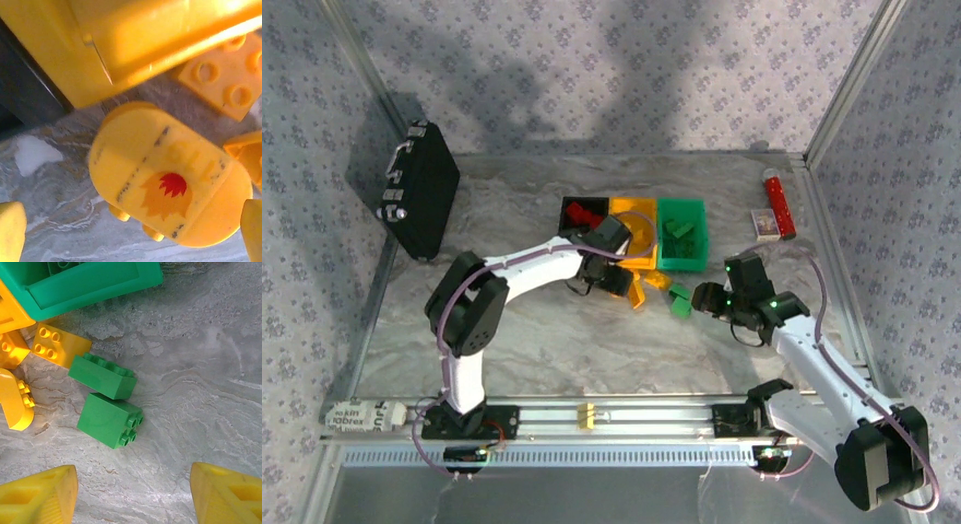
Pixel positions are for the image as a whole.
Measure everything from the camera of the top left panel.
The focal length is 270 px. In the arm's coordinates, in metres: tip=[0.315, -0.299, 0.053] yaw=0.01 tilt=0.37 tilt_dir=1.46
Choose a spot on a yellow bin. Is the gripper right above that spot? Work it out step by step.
Yellow bin: at (111, 12)
Spot straight below the gripper: (131, 211)
Offset right in the image ≈ -0.005 m
Offset up in the image ≈ 0.064 m
Image right, in the arm's axes = (cos(yaw), sin(yaw)) = (cos(0.01), sin(0.01)) = (1.000, 0.010)
Image up, in the arm's axes = (-sin(yaw), cos(yaw)) = (-0.010, 1.000)
Move = offset right · image right + offset up · image up = -0.005 · (1.000, 0.010) + 0.064 · (-0.010, 1.000) = (-0.006, 0.064) m
Target = tip + move = (0.315, -0.299) + (-0.006, 0.064) = (0.309, -0.235) m
Distance to move = √((-0.006)² + 0.064²) = 0.064 m
Lined up (within 0.02 m)? 0.064 ≥ 0.02, so no
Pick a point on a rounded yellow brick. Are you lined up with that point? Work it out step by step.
Rounded yellow brick: at (169, 176)
Spot straight below the gripper: (131, 211)
Offset right in the image ≈ 0.014 m
Offset up in the image ≈ 0.013 m
Image right, in the arm's axes = (cos(yaw), sin(yaw)) = (cos(0.01), sin(0.01)) = (1.000, 0.010)
Image up, in the arm's axes = (-sin(yaw), cos(yaw)) = (-0.010, 1.000)
Move = offset right · image right + offset up · image up = 0.014 · (1.000, 0.010) + 0.013 · (-0.010, 1.000) = (0.014, 0.013) m
Target = tip + move = (0.315, -0.299) + (0.014, 0.013) = (0.329, -0.286) m
Distance to move = √(0.014² + 0.013²) = 0.019 m
Lined up (within 0.02 m)? 0.019 < 0.02, so yes
